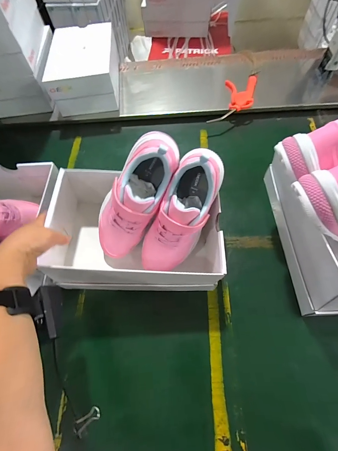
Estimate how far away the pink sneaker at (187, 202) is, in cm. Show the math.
Edges: (211, 150), (155, 270)
Physical size across the line of sight ≈ 22.2 cm
Size in pixels = sqrt((211 - 155)^2 + (270 - 150)^2) = 132 px
Focal length ≈ 240 px
Depth = focal length * physical size / size in pixels = 240 * 22.2 / 132 = 40.4 cm
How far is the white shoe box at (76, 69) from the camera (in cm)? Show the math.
Edges: (79, 27), (79, 116)
Physical size across the line of sight ≈ 25.7 cm
Size in pixels = 116 - 27 = 89 px
Depth = focal length * physical size / size in pixels = 240 * 25.7 / 89 = 69.3 cm
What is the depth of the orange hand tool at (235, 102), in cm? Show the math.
Edges: (206, 122), (257, 73)
Physical size across the line of sight ≈ 19.5 cm
Size in pixels = sqrt((257 - 206)^2 + (122 - 73)^2) = 71 px
Depth = focal length * physical size / size in pixels = 240 * 19.5 / 71 = 65.9 cm
